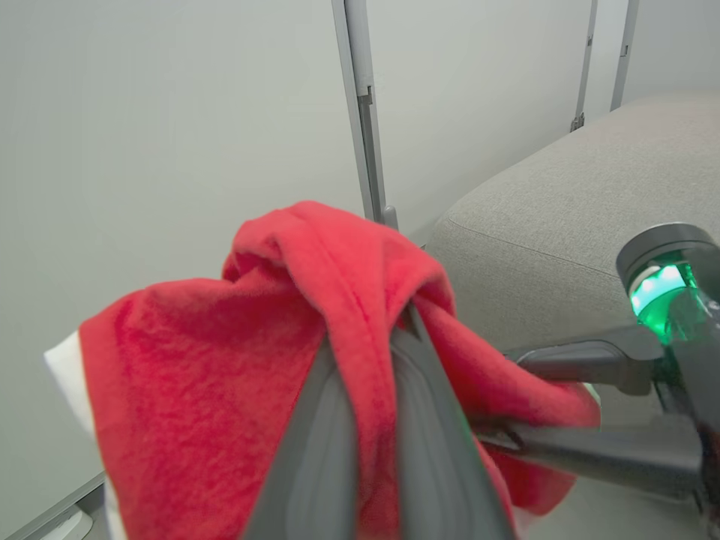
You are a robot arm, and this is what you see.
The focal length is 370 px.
Input: In this picture, how far from the camera is the spot at pixel x=673, y=311?
Output: Approximately 5.2 inches
Input: In this picture, how far from the camera is the spot at pixel x=639, y=106?
Output: Approximately 31.3 inches
Input: In this picture, how far from the camera is the spot at pixel x=573, y=103?
Output: Approximately 50.9 inches
Input: In this picture, how far from the camera is the spot at pixel x=40, y=511?
Output: Approximately 21.2 inches
Input: In this picture, how far from the camera is the spot at pixel x=532, y=160?
Output: Approximately 25.1 inches
Input: In this picture, how far from the camera is the spot at pixel x=156, y=234?
Output: Approximately 20.6 inches
Input: need distance the spot at pixel x=673, y=311 to the spot at pixel x=156, y=234
Output: Approximately 22.3 inches
Input: Give me the depth of the spot at pixel x=214, y=112.
Output: Approximately 20.5 inches
